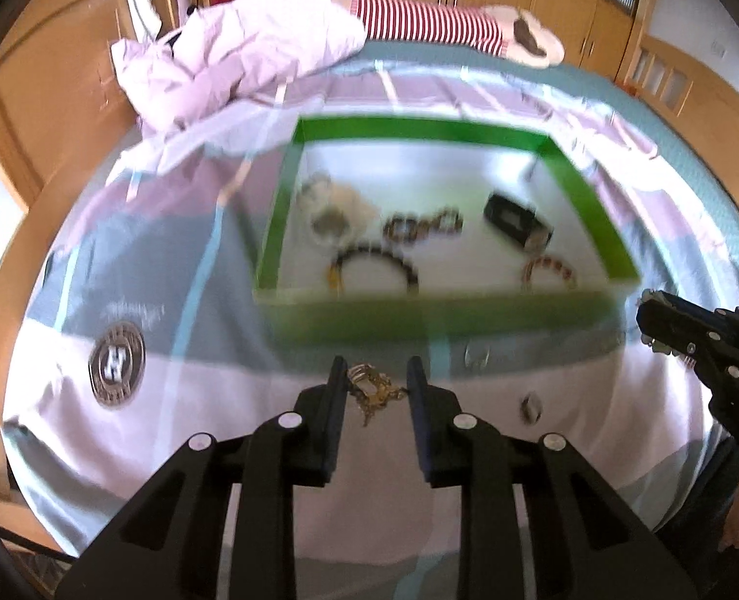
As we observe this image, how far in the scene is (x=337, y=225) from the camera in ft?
0.81

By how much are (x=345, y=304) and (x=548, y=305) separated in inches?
5.19

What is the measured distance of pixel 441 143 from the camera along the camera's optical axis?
0.911 ft

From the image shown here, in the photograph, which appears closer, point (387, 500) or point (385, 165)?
point (387, 500)

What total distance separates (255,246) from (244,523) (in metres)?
0.25

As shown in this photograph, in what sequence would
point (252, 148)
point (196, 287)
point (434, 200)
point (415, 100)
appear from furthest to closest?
point (415, 100), point (252, 148), point (434, 200), point (196, 287)

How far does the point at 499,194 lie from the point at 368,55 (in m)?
0.62

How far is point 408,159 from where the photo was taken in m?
0.30

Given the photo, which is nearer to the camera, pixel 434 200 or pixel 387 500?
pixel 387 500

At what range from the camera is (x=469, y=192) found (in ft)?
0.97

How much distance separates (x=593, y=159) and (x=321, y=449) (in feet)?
1.67

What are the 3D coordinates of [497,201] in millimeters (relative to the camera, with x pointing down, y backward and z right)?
(-96, -263, 125)

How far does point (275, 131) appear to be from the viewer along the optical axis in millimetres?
362

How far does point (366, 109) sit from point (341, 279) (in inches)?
12.49

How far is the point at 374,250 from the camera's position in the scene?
252 mm

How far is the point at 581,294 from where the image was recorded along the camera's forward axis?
163 mm

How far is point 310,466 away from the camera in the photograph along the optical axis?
6.6cm

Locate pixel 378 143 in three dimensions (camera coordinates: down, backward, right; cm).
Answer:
(-16.1, -27.9, 0.9)

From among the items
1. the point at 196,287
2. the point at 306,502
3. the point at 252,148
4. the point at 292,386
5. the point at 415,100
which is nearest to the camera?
the point at 306,502

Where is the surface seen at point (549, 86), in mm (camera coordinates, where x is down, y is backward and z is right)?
(-601, -568, 510)

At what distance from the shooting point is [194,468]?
0.06 metres

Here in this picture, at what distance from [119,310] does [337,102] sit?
1.403 ft
